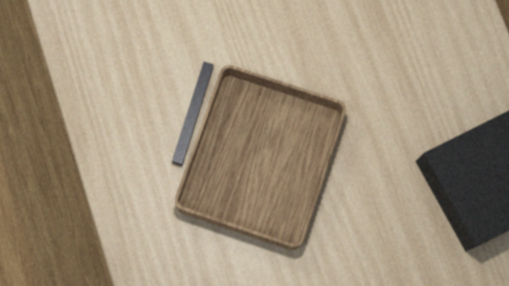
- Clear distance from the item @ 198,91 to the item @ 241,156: 8 millimeters
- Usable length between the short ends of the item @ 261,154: 174 millimeters
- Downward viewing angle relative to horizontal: 77 degrees
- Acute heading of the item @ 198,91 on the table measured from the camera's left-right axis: 74 degrees
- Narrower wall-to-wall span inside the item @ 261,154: 147 millimeters
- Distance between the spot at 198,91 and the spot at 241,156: 93 millimeters
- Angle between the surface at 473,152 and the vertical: 90 degrees
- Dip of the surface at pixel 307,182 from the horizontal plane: 0 degrees
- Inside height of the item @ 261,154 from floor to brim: 31 millimeters
